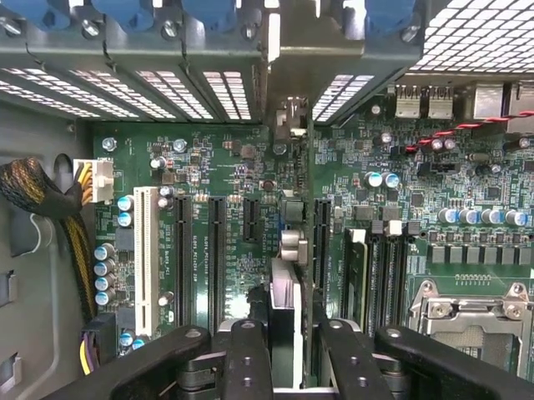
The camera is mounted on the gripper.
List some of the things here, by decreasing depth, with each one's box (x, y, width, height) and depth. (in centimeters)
1. black expansion slot: [174, 196, 21, 130], 19.7 cm
2. blue silver capacitor: [132, 336, 17, 14], 19.5 cm
3. blue silver capacitor: [119, 329, 16, 19], 19.4 cm
4. green circuit board: [93, 123, 201, 209], 19.2 cm
5. black expansion slot: [208, 197, 19, 138], 19.1 cm
6. blue silver capacitor: [94, 273, 21, 19], 19.1 cm
7. blue silver capacitor: [95, 288, 20, 19], 19.1 cm
8. blue silver capacitor: [93, 258, 22, 19], 19.0 cm
9. blue silver capacitor: [93, 243, 22, 18], 19.0 cm
10. black expansion slot: [314, 199, 17, 108], 18.8 cm
11. blue silver capacitor: [381, 172, 19, 17], 18.8 cm
12. black expansion slot: [243, 198, 20, 45], 18.8 cm
13. blue silver capacitor: [118, 212, 16, 16], 18.7 cm
14. blue silver capacitor: [117, 195, 17, 17], 18.6 cm
15. white expansion slot: [134, 187, 25, 149], 18.2 cm
16. white power connector: [73, 159, 41, 44], 17.8 cm
17. blue plastic clip: [365, 0, 51, 38], 7.5 cm

